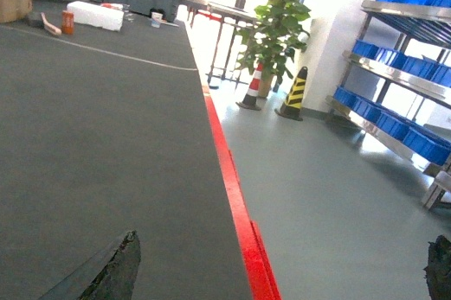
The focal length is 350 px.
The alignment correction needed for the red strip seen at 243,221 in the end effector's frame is 0.6 centimetres to the right and 25.3 centimetres down.
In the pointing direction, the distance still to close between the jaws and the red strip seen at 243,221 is 36.5 centimetres.
